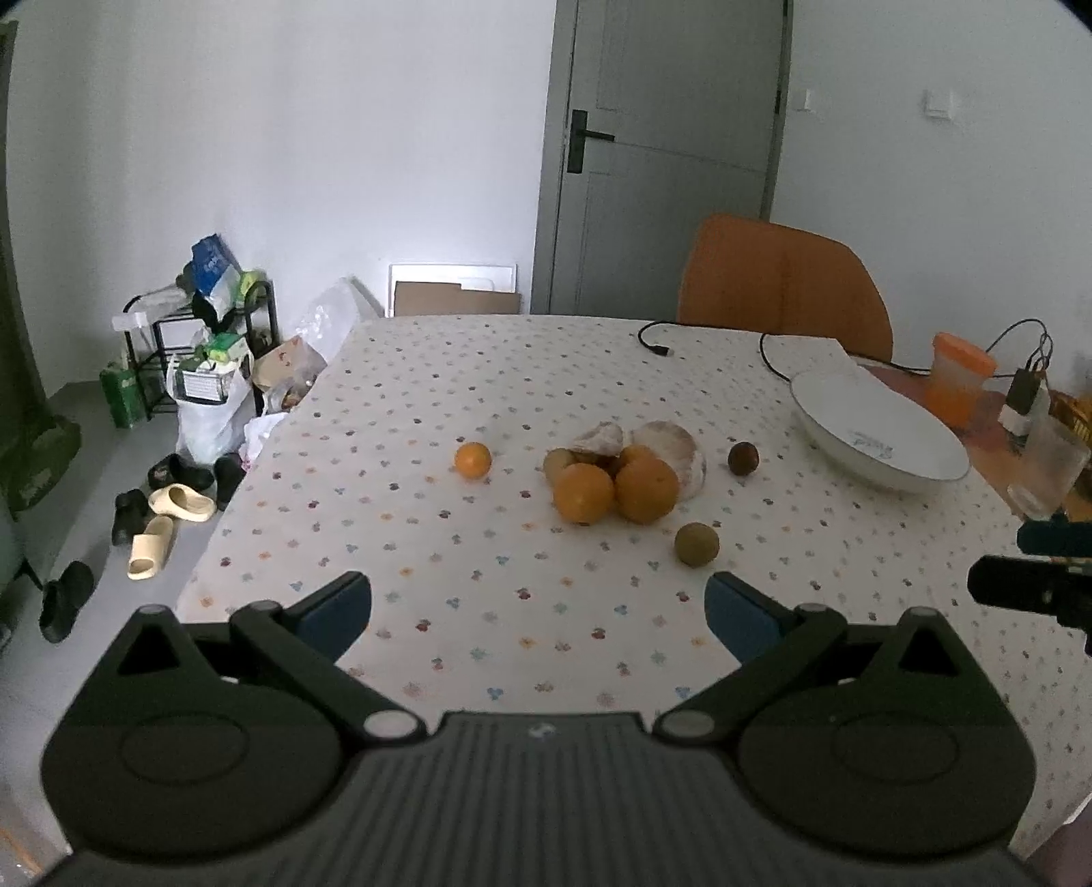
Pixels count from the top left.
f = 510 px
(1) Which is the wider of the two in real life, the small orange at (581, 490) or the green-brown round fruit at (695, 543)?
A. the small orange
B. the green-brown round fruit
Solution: A. the small orange
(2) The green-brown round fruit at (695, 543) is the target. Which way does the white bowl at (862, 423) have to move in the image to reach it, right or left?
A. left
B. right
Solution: A. left
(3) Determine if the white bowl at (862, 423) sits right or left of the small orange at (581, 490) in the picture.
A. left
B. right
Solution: B. right
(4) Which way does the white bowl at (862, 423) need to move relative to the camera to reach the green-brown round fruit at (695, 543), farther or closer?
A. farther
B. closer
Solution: B. closer
